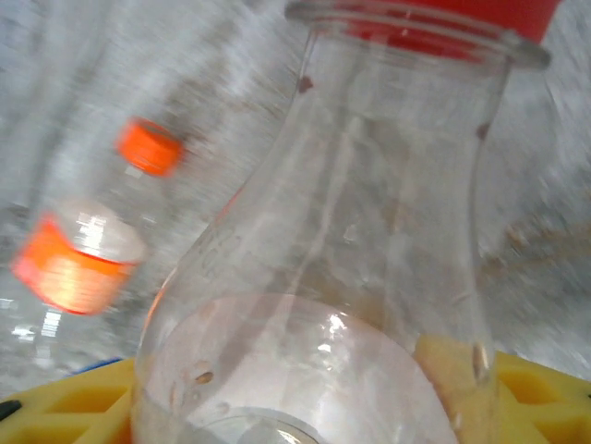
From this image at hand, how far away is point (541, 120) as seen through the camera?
118mm

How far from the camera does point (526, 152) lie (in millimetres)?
120

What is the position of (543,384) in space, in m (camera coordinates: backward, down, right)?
(-0.065, 0.029, 0.045)

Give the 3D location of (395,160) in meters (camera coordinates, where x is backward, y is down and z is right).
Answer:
(-0.143, -0.024, 0.039)

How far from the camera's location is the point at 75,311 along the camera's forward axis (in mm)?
202

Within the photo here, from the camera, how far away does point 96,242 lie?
191 mm

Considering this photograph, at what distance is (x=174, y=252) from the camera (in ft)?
0.712

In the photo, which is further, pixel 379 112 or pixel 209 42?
pixel 209 42

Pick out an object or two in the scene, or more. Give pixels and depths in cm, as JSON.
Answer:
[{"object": "red-capped bottle", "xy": [322, 278], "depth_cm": 16.3}]

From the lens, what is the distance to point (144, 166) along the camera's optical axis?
0.188 metres

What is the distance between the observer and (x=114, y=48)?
24.8 centimetres

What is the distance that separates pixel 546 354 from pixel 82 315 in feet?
0.970

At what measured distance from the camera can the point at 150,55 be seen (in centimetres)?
22.7

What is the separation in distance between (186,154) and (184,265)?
0.065 metres

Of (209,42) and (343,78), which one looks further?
(209,42)

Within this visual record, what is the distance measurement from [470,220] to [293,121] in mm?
89

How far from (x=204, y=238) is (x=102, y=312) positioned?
0.121 m

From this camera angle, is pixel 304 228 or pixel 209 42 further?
pixel 209 42
